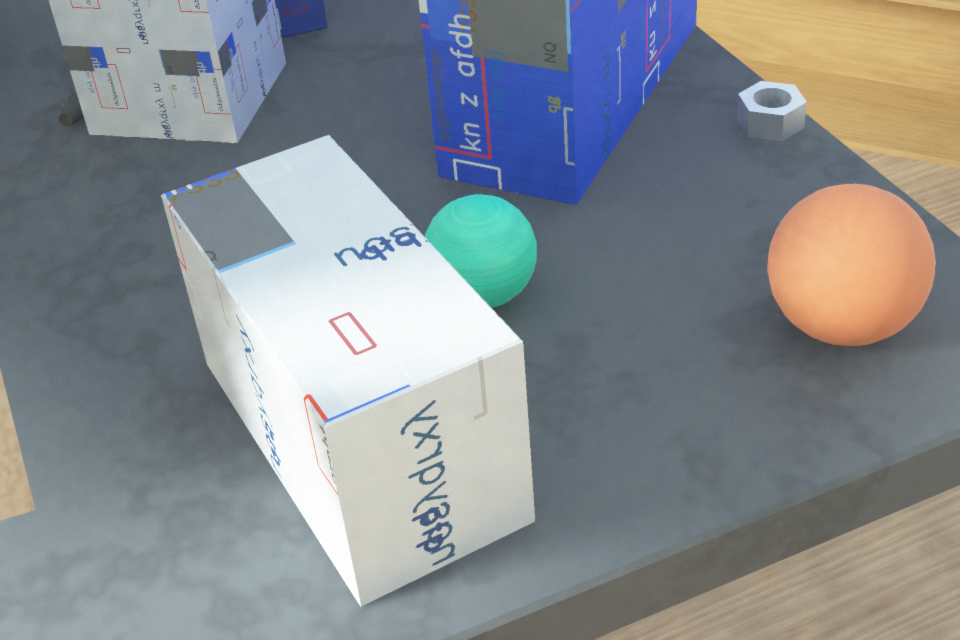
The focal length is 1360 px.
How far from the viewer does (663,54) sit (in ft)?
2.066

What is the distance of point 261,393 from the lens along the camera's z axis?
0.426 metres

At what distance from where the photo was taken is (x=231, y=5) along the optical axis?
1.964ft

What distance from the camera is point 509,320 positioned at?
1.677 ft

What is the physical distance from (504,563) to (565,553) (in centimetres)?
1.9

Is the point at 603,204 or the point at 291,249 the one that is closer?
the point at 291,249

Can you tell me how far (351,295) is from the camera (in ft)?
1.327

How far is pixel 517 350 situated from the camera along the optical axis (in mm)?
385

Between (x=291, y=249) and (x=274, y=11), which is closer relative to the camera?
(x=291, y=249)

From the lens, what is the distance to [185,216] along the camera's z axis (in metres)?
0.442

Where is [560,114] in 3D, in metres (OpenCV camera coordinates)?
(0.032, -0.081, 0.537)

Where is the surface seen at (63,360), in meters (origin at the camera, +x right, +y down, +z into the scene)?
(-0.157, 0.015, 0.512)

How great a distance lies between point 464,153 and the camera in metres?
0.571

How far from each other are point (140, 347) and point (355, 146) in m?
0.149

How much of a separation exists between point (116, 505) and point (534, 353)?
0.510 ft

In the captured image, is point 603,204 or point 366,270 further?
point 603,204

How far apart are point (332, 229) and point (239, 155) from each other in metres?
0.196

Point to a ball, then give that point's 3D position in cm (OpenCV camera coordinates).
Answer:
[486, 245], at (0.2, -2.7, 48.8)

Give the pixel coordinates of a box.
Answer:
[357,363]
